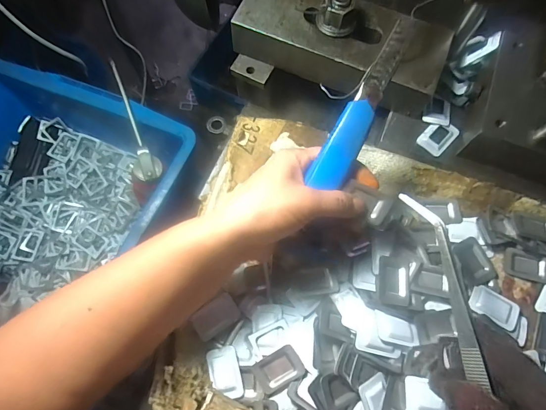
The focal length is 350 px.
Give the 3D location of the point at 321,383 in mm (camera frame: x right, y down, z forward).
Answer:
(37, 136, 263)

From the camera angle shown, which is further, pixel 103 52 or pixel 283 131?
pixel 103 52

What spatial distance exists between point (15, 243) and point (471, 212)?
2.032 ft

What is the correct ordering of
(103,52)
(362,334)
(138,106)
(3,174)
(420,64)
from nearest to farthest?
1. (362,334)
2. (420,64)
3. (138,106)
4. (3,174)
5. (103,52)

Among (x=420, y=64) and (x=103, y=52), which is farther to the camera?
(x=103, y=52)

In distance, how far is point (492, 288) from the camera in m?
0.311

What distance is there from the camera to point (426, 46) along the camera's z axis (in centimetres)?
32.5

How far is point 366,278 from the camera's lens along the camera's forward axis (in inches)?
12.00

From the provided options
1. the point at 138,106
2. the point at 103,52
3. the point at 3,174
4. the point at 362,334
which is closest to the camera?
the point at 362,334

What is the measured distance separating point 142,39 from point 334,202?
1.434 metres

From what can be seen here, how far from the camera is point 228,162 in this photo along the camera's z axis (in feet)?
1.139

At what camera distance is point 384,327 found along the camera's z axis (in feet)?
0.898

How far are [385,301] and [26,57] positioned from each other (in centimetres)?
108.7

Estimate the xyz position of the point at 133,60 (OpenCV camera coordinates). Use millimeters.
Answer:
(-517, -532, 1276)

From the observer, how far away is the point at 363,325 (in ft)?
0.904

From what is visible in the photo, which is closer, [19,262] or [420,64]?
[420,64]

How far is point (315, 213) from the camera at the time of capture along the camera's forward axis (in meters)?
0.245

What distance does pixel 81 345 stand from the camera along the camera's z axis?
0.729 ft

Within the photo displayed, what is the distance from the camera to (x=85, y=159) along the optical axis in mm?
582

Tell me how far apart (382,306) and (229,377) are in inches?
5.50

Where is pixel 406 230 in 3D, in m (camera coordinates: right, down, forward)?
(0.124, 0.024, 0.319)

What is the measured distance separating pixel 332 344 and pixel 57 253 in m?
0.453

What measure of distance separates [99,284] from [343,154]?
19.7 cm
